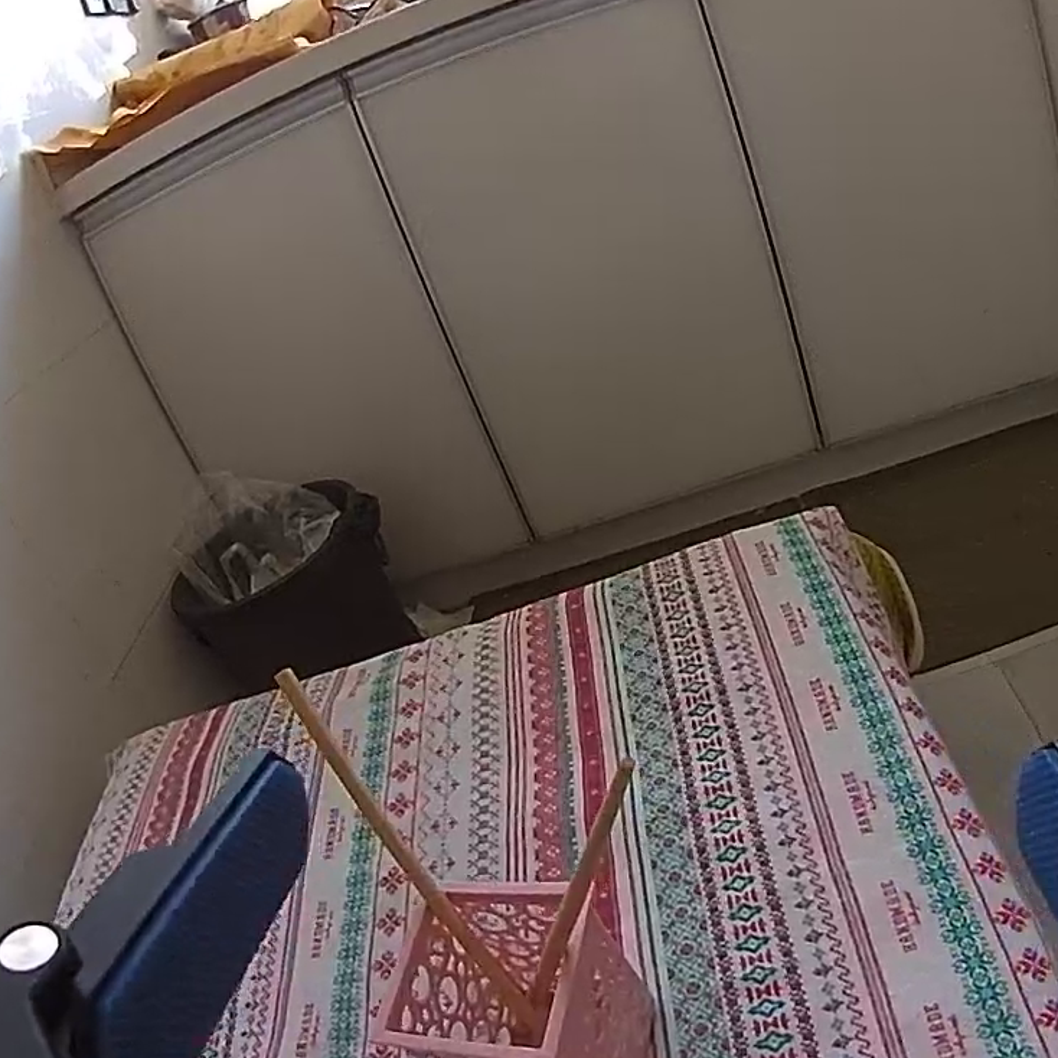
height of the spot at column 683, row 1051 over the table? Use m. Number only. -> 0.000
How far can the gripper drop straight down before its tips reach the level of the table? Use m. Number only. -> 0.267
